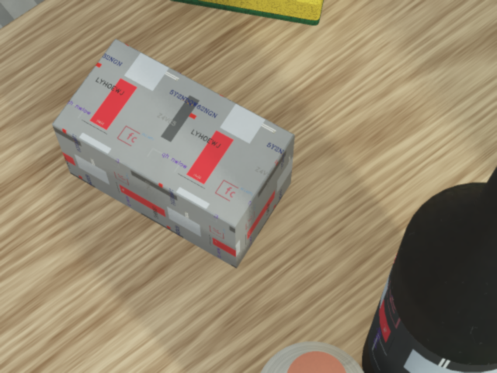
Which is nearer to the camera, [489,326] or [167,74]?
[489,326]

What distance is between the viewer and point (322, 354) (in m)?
0.539

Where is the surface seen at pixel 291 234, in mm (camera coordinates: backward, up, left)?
(-693, -30, -27)

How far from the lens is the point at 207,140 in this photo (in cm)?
63.8

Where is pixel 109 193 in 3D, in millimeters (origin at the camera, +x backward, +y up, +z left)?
(-699, -5, 88)

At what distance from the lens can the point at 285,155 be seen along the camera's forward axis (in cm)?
64.5

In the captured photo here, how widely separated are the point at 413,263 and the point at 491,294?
4.0cm

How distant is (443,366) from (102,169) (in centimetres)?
24.8

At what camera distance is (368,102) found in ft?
2.392

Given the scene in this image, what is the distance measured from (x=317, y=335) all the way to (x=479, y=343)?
0.664 feet

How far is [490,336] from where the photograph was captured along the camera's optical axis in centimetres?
47.1

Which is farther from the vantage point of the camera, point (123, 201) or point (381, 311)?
point (123, 201)

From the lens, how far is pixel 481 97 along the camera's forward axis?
73.0 cm

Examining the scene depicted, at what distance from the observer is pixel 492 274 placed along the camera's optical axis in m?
0.445

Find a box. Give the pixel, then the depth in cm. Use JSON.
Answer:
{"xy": [175, 151], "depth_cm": 63.5}

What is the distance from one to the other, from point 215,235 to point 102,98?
0.104 meters

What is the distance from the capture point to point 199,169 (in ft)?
2.069

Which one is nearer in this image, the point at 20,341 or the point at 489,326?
the point at 489,326
